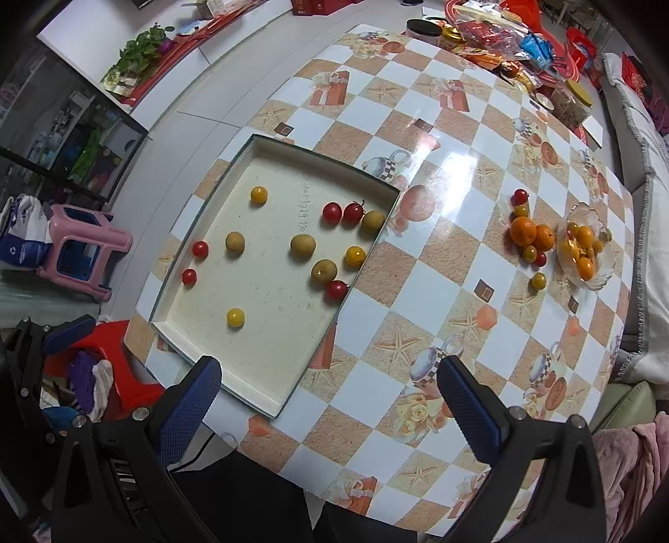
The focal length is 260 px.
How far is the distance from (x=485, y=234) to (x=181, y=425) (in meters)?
0.34

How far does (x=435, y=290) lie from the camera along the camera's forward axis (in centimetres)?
27.6

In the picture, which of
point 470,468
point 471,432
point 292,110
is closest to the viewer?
point 471,432

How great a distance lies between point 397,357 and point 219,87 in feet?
5.15

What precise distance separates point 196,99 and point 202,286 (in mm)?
1429

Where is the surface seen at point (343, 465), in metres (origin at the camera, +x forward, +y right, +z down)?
(0.262, 0.019, 0.224)

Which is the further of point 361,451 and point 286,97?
point 286,97

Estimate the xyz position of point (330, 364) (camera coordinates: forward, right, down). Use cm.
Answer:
(28.1, 0.3, 8.9)

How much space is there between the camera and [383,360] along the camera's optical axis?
0.901ft

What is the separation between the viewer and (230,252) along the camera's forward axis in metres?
0.30

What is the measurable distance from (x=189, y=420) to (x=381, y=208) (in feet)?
0.92

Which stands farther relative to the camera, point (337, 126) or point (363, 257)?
point (337, 126)

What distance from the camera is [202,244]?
0.30m

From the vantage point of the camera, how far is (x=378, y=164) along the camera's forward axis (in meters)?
0.30

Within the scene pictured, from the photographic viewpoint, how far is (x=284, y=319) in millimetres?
288

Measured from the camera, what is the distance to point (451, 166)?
288 millimetres

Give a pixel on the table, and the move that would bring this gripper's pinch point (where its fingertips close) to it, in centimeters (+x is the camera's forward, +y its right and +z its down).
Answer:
[439,293], offset (14.6, 12.5, -2.8)

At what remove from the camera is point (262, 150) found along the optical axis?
1.032 feet
